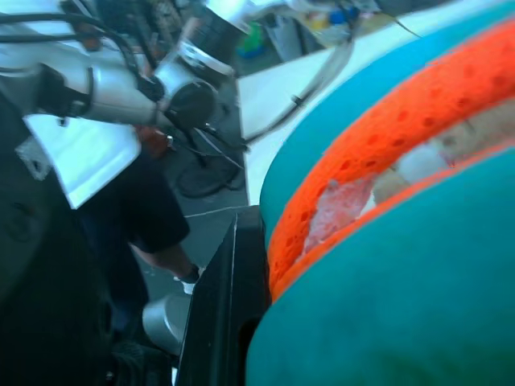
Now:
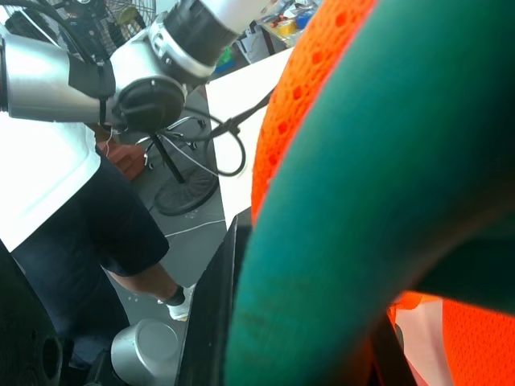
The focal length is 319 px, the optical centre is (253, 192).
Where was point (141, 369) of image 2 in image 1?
[166, 336]
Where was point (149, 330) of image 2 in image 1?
[174, 302]
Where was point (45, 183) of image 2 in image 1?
[89, 166]
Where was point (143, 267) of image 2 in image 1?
[165, 246]
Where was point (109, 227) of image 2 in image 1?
[138, 208]
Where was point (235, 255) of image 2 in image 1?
on the gripper
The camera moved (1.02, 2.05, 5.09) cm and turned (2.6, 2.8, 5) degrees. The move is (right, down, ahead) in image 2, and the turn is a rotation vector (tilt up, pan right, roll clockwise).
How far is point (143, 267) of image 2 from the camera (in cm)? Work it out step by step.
Match in image 1: (165, 246)
Lens distortion: small
Corrected for the turn = (165, 246) rotated by (-2.6, -2.8, -5) degrees = (153, 270)
Shift in x = 153 - 143 = 10 px
Pixels from centre = 153 - 253 = -100 px
Depth = (focal length * move right - pixels from centre * move ahead) / shift = (319 * 1.02 - (-100) * 5.09) / 10 = (325.38 - (-509)) / 10 = 834.38 / 10 = 83.4 cm
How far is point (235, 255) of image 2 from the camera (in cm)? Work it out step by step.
Match in image 1: it moves with the camera, so can't triangulate
Depth by eye ≈ 7.2 cm
